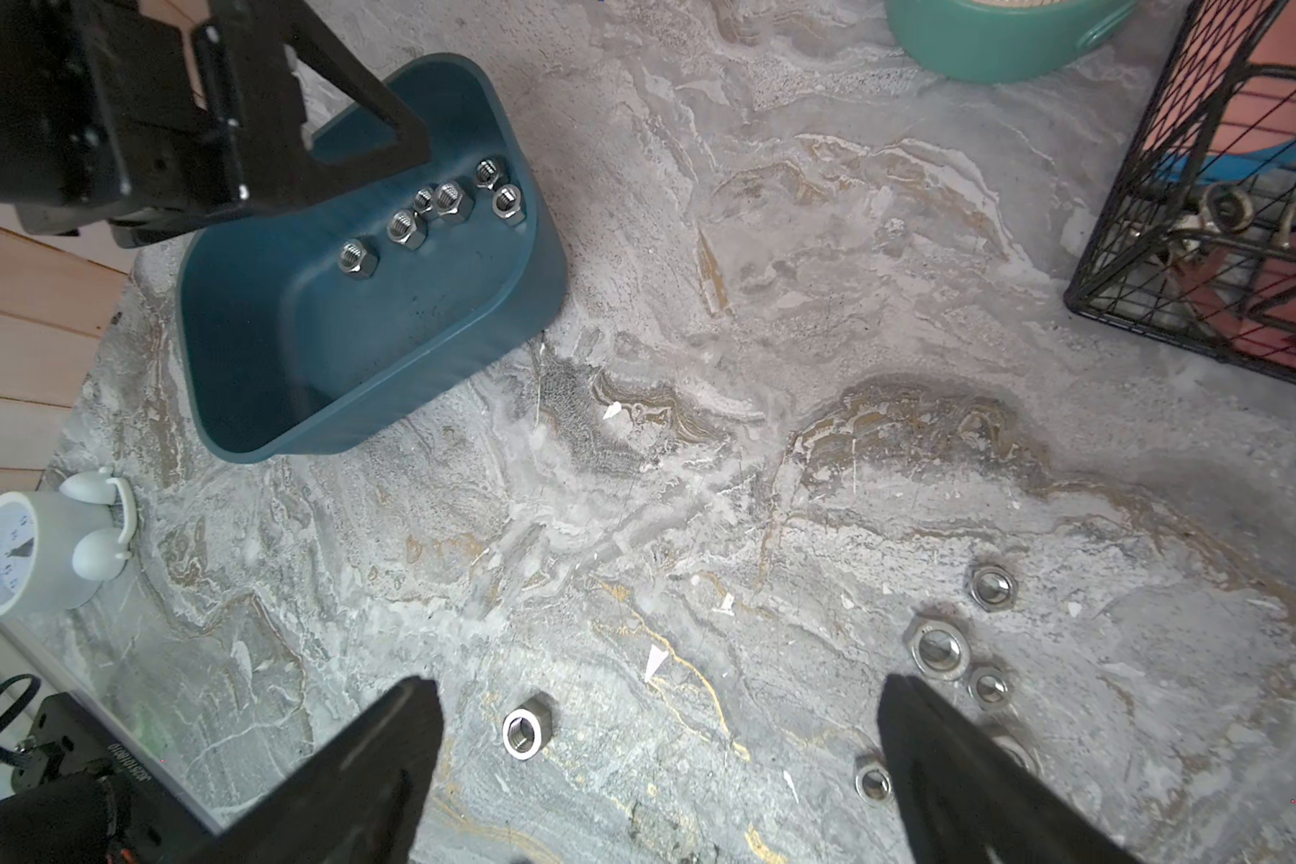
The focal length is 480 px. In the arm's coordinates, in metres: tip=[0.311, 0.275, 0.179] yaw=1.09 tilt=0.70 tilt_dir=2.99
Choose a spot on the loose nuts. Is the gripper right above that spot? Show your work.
Loose nuts: at (937, 649)
Going straight down, the gripper lands at: (752, 592)
Offset right in the picture ≈ 0.087 m
Offset up in the picture ≈ -0.021 m
Picture right, in the arm's axes = (cos(yaw), sin(yaw)) = (cos(1.09), sin(1.09)) = (0.462, 0.887)
Picture up, in the arm's axes = (-sin(yaw), cos(yaw)) = (-0.887, 0.462)
Move = offset right × picture right + offset up × picture up = 0.087 × (0.462, 0.887) + (-0.021) × (-0.887, 0.462) = (0.059, 0.067) m
Target = tip + move = (0.311, 0.275) + (0.059, 0.067) = (0.370, 0.342) m
Length of the move = √(0.059² + 0.067²) = 0.089 m
Lined up (within 0.02 m)? 0.089 ≥ 0.02, so no
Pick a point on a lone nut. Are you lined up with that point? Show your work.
Lone nut: at (528, 731)
Going straight down, the gripper lands at: (752, 592)
Offset right in the picture ≈ -0.129 m
Offset up in the picture ≈ -0.075 m
Picture right, in the arm's axes = (cos(yaw), sin(yaw)) = (cos(1.09), sin(1.09)) = (0.462, 0.887)
Picture up, in the arm's axes = (-sin(yaw), cos(yaw)) = (-0.887, 0.462)
Move = offset right × picture right + offset up × picture up = -0.129 × (0.462, 0.887) + (-0.075) × (-0.887, 0.462) = (0.007, -0.149) m
Target = tip + move = (0.311, 0.275) + (0.007, -0.149) = (0.318, 0.126) m
Length of the move = √(0.007² + (-0.149)²) = 0.149 m
Lined up (within 0.02 m)? 0.149 ≥ 0.02, so no
